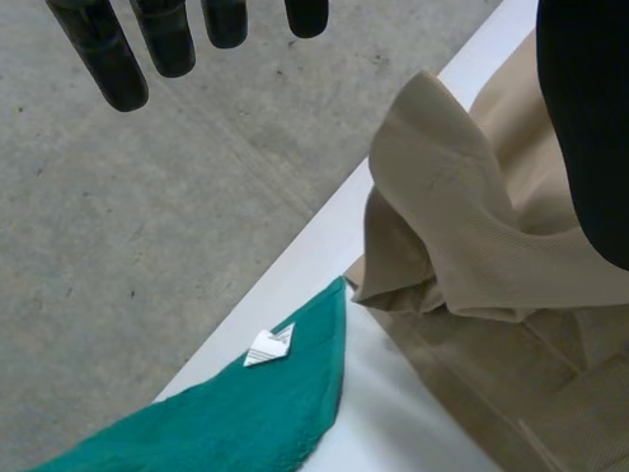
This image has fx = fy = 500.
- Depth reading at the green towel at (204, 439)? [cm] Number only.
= 31.4
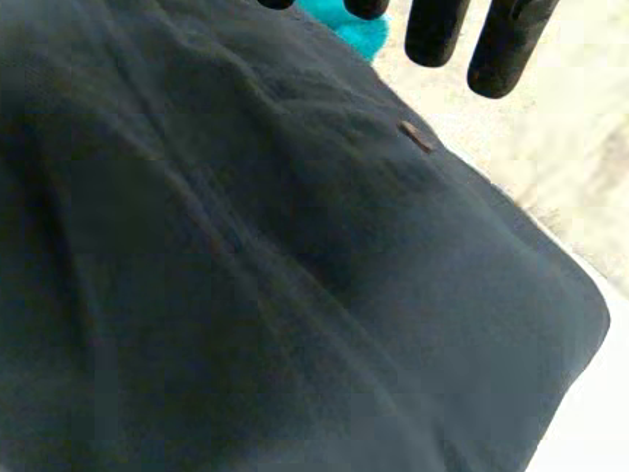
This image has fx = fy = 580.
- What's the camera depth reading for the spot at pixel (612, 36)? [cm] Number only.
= 64.3
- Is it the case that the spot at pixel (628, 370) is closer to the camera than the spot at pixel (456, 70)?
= Yes.
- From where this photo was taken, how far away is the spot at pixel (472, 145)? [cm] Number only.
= 72.5
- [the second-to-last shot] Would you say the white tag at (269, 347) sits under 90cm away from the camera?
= Yes.
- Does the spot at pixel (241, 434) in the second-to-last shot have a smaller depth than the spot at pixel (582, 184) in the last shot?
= Yes.
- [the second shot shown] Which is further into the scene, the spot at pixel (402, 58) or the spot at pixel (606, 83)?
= spot at pixel (402, 58)
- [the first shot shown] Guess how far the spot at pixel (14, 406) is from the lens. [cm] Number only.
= 54.0
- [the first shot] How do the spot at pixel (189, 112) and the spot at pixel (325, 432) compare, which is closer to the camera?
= spot at pixel (325, 432)
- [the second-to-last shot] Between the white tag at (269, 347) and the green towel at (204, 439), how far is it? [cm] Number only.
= 8.2
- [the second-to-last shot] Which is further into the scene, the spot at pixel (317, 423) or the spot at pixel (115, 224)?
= spot at pixel (115, 224)
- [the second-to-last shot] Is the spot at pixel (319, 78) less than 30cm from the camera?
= No.
